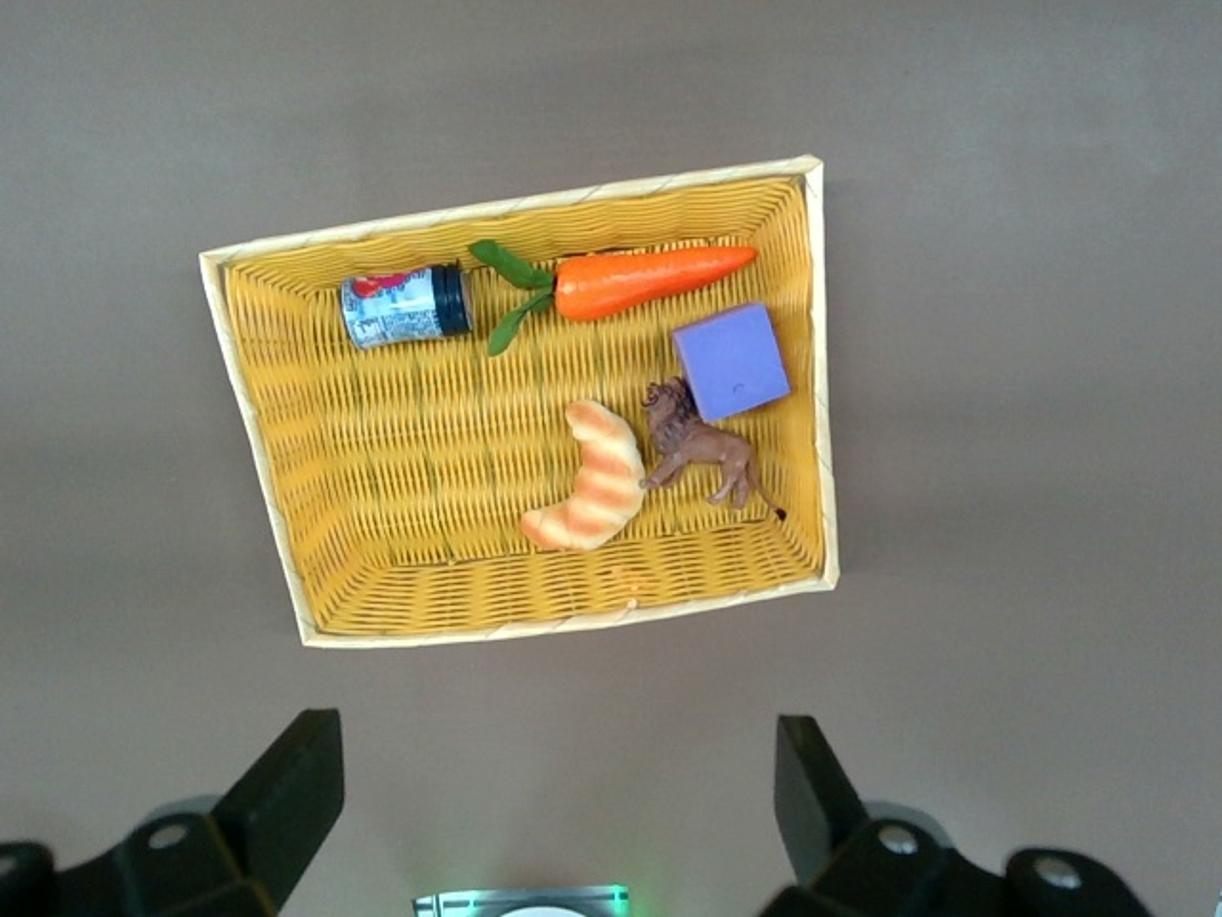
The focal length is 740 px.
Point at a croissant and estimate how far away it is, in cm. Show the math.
Position in the image: (608, 495)
Edges: (567, 547), (620, 416)
Size in pixels = √((620 - 567)² + (547 - 416)²) = 141 px
Real size ≈ 10.4 cm
Depth = focal length × real size / size in pixels = 740 × 10.4 / 141 = 54.6 cm
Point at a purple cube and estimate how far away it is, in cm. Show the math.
Position in the image: (728, 348)
Edges: (716, 313), (749, 407)
Size in pixels = √((749 - 716)² + (407 - 313)²) = 100 px
Real size ≈ 6.4 cm
Depth = focal length × real size / size in pixels = 740 × 6.4 / 100 = 47.4 cm
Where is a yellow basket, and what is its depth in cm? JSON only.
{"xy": [405, 457], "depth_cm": 55.2}
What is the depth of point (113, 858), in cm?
10.1
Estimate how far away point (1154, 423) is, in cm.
56.0
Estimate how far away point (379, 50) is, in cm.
48.1
